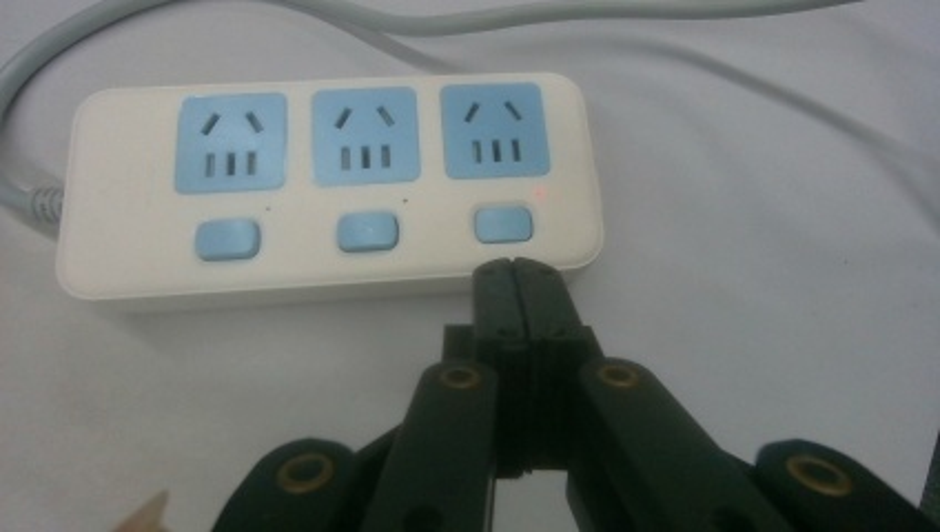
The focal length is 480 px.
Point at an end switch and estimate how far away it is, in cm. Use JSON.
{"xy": [504, 224], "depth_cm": 15.0}
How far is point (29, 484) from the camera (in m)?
0.152
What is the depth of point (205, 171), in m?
0.148
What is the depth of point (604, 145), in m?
0.192
